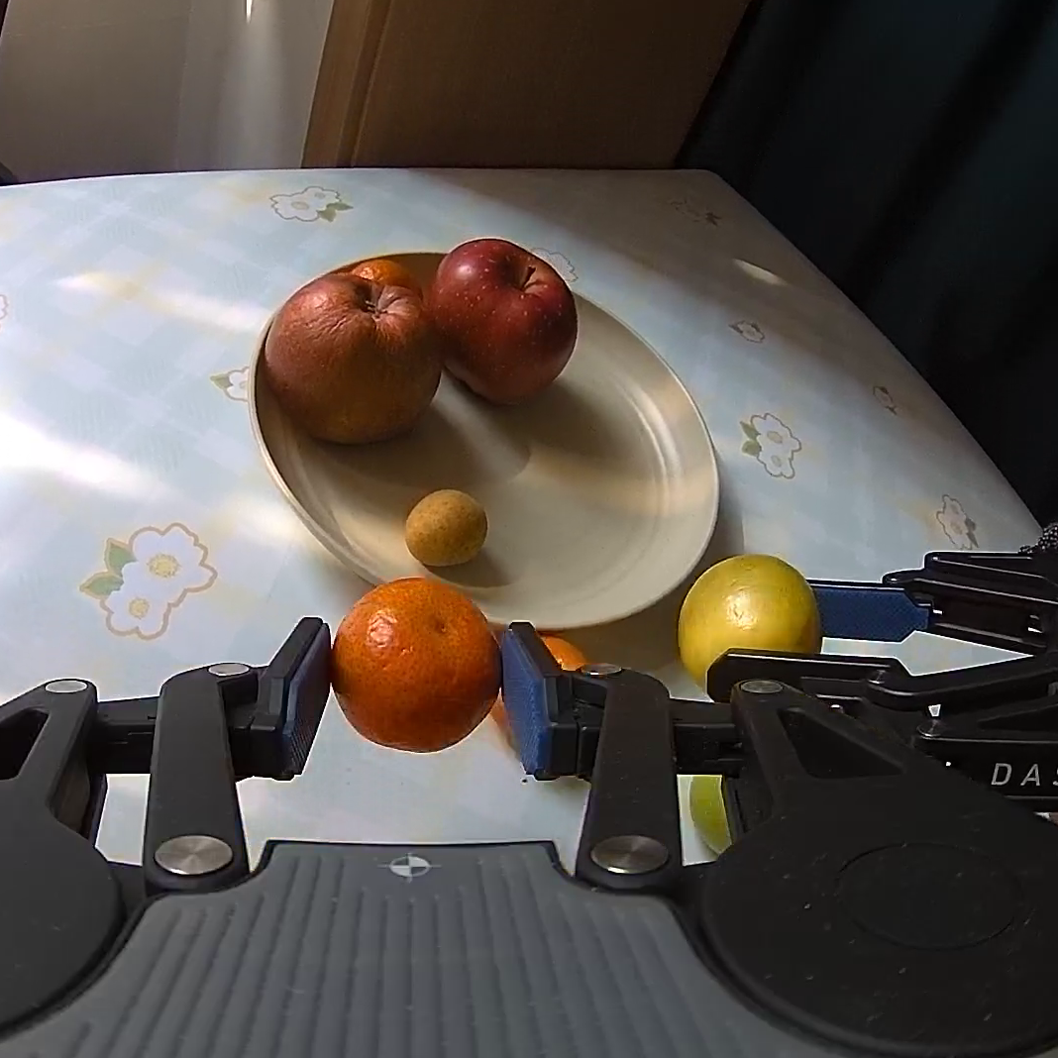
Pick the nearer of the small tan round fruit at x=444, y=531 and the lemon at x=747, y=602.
That's the lemon.

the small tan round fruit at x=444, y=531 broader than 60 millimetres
no

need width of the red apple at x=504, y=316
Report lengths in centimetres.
It's about 6.1 centimetres across.

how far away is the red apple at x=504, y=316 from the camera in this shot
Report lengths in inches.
Roughly 10.7 inches from the viewpoint.

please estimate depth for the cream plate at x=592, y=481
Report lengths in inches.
It's roughly 11.5 inches from the lens.

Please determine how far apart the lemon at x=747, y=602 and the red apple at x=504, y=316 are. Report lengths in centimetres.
Just about 13.6 centimetres.

